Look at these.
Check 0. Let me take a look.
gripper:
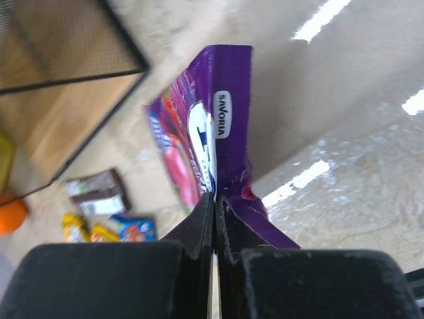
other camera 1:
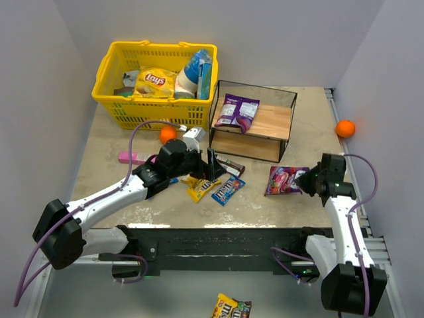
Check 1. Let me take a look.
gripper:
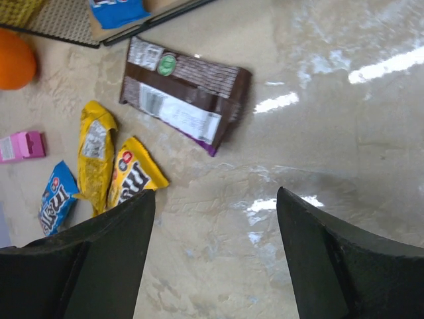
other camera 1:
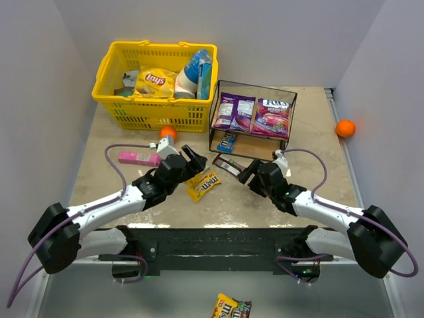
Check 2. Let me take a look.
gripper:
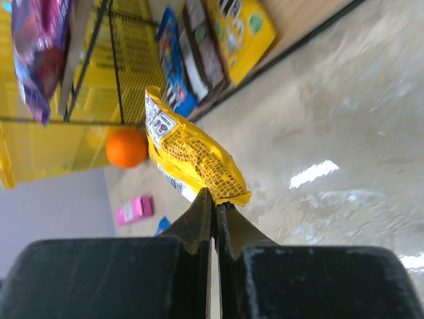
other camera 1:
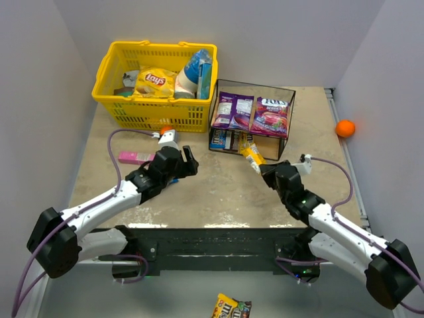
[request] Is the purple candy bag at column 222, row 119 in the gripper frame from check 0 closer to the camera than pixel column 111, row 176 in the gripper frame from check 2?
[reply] yes
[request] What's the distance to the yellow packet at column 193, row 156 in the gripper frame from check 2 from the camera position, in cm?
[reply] 14.7
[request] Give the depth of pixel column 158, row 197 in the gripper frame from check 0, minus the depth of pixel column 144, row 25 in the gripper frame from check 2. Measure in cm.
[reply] -10.0
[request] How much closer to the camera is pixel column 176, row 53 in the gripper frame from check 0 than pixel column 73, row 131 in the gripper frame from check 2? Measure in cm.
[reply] 22.6
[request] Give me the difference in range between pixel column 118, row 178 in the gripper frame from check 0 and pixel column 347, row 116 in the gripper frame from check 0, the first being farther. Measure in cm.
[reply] 14.6
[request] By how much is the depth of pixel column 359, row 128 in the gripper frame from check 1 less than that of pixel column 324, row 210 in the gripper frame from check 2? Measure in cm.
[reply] 7.3
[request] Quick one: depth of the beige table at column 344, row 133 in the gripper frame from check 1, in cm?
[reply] 14.8
